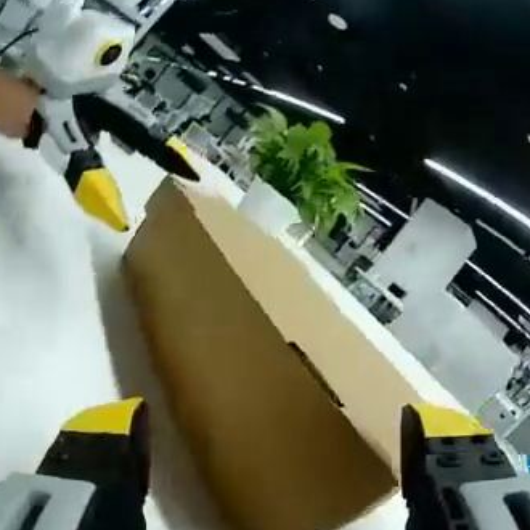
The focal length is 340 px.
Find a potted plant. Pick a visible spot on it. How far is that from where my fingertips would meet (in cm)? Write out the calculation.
Where the fingertips would meet: pixel (292, 392), depth: about 12.8 cm
Potted plant: pixel (304, 183), depth: about 78.5 cm
Forward = object depth - fingertip depth = 78.5 - 12.8 = 65.7 cm
Right of the fingertips: about 8.4 cm
Down from the fingertips: about -22.2 cm
Straight-line distance = sqrt(forward^2 + right^2 + down^2) = sqrt(65.7^2 + 8.4^2 + (-22.2)^2) = 69.9 cm
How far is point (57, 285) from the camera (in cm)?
20.7
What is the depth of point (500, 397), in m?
2.24
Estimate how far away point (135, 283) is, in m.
0.27
